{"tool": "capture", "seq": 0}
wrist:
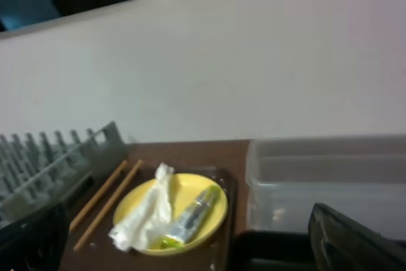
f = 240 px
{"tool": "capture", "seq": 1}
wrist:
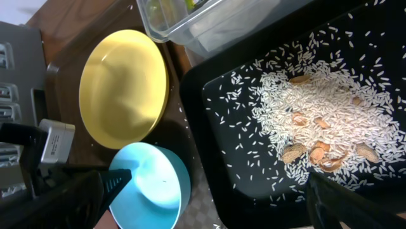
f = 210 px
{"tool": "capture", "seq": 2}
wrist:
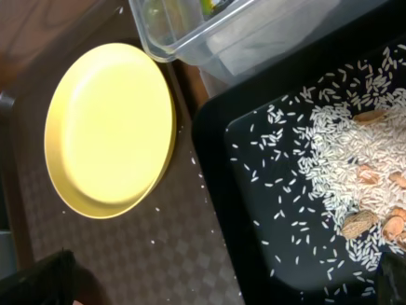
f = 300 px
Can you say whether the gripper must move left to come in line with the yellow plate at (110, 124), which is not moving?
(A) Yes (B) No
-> (A)
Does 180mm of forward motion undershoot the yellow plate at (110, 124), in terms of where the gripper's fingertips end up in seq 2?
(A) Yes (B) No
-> (A)
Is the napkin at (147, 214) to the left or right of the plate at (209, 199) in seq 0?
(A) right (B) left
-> (B)
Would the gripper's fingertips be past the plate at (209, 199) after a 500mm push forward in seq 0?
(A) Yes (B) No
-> (A)
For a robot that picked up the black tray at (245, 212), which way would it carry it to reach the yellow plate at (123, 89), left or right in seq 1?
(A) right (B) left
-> (B)
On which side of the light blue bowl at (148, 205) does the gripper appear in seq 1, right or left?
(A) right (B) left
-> (A)
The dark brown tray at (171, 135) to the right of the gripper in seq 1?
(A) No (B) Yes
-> (A)
